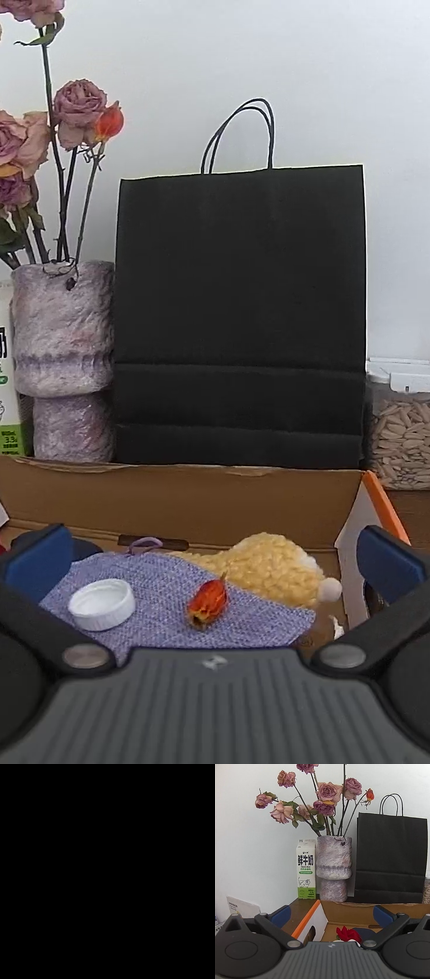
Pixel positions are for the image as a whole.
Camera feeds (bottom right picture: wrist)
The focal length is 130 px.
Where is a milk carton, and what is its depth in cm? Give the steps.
Pixel: (306, 869)
Endpoints: (305, 839), (306, 898)
Size in the image = √((306 − 305)² + (898 − 839)²) = 59 px
Physical size ≈ 23.2 cm
Depth = focal length × physical size ÷ size in the image = 130 × 23.2 ÷ 59 = 51.1 cm
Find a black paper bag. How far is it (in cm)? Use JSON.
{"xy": [391, 855], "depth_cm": 39.1}
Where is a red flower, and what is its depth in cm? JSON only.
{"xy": [348, 934], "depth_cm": 18.8}
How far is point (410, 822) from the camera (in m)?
0.352
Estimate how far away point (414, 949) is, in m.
0.047
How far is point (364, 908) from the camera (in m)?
0.305
